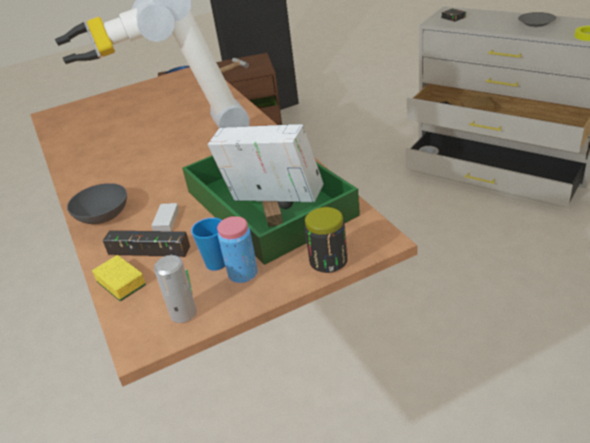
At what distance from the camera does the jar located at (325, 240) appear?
about 1.17 meters
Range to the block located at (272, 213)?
about 1.36 meters
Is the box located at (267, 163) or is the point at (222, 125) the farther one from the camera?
the point at (222, 125)
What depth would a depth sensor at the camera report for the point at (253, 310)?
about 1.17 meters
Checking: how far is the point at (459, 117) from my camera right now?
about 2.73 meters
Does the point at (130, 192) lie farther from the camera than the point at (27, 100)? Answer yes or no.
no
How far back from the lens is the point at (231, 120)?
about 1.62 meters
